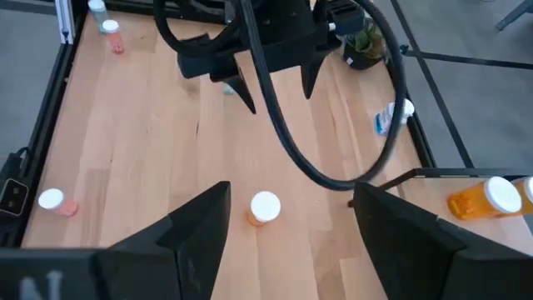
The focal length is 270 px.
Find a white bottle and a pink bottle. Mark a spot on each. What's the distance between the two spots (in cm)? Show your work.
White bottle: pixel (384, 117), depth ≈ 57.9 cm
Pink bottle: pixel (110, 25), depth ≈ 49.3 cm
Gap across the image ≈ 56.7 cm
Depth gap = 57.9 - 49.3 = 8.6 cm
Distance = √(gap across the image² + depth gap²) = √(56.7² + 8.6²) = 57.3 cm
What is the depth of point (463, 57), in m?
2.382
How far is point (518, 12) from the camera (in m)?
2.668
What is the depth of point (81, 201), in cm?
41.1
